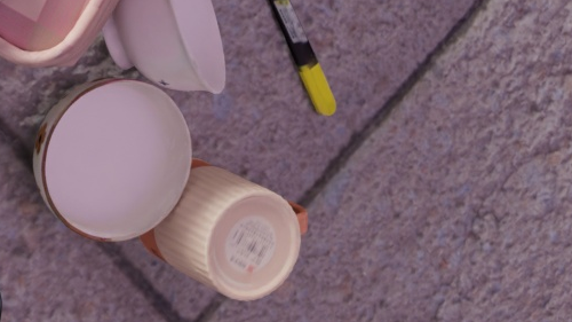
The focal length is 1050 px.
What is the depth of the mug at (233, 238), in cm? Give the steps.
Edges: (175, 206), (292, 271)
Physical size ~ 9.8 cm
Apparent size = sqrt((292 - 175)**2 + (271 - 206)**2) = 134 px
Distance from the camera = focal length * physical size / apparent size = 1050 * 9.8 / 134 = 76.8 cm
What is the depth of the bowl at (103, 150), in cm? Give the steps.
Edges: (112, 78), (112, 241)
Physical size ~ 11.5 cm
Apparent size = 241 - 78 = 163 px
Distance from the camera = focal length * physical size / apparent size = 1050 * 11.5 / 163 = 74.1 cm
